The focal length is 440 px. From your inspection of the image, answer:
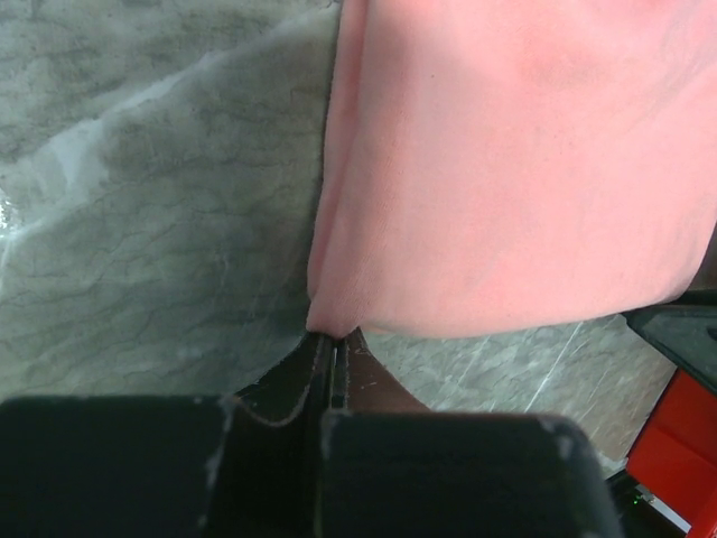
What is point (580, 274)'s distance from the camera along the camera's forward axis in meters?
0.180

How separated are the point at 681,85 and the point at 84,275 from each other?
0.226 meters

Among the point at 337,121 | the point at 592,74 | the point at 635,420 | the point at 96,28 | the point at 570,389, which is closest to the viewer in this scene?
the point at 96,28

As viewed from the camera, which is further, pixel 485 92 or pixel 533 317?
pixel 533 317

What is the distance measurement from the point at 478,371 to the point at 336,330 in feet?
0.396

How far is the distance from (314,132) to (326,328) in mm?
55

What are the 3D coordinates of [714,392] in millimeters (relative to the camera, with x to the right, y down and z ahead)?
(180, 61, 219)

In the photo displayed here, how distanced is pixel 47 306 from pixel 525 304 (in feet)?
0.493

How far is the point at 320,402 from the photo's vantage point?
79 millimetres

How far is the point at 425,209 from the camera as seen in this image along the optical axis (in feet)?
0.407

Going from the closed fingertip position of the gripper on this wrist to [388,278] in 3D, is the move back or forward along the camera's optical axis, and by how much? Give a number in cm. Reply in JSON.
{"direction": "back", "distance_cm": 2.6}

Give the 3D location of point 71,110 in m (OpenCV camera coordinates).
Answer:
(-0.061, -0.034, 0.092)

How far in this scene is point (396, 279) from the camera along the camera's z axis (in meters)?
0.125

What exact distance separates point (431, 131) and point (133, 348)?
10.1 centimetres

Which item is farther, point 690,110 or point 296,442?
point 690,110

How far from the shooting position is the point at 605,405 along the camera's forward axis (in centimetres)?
33.2

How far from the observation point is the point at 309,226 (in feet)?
0.440

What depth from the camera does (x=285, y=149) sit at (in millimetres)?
120

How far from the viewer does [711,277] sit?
0.337 m

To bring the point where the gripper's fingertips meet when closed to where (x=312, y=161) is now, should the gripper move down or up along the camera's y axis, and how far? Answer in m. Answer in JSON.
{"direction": "up", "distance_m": 0.049}

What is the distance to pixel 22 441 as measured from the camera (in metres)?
0.032

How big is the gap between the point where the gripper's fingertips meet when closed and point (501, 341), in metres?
0.104

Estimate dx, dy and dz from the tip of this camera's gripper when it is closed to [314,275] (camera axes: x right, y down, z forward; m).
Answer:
(-0.007, -0.017, -0.015)

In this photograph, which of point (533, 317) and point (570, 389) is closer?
point (533, 317)

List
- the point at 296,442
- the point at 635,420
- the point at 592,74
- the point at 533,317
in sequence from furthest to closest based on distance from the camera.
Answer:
the point at 635,420, the point at 533,317, the point at 592,74, the point at 296,442

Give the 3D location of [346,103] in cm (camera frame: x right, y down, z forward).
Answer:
(-0.3, -4.5, 11.7)

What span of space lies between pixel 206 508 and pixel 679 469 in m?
0.477
